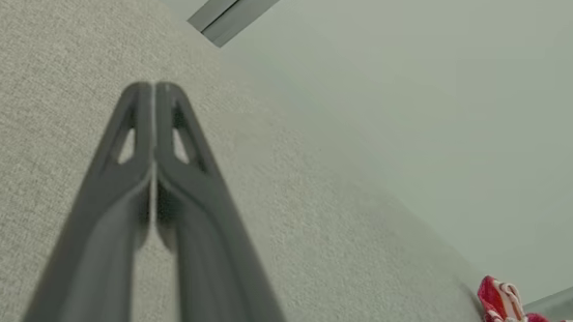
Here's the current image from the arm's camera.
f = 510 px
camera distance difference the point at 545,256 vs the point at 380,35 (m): 0.404
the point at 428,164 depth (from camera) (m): 1.027
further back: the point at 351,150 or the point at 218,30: point at 351,150
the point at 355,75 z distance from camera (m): 0.876
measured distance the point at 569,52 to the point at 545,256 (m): 0.498
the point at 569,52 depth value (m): 0.894
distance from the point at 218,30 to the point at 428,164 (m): 0.466
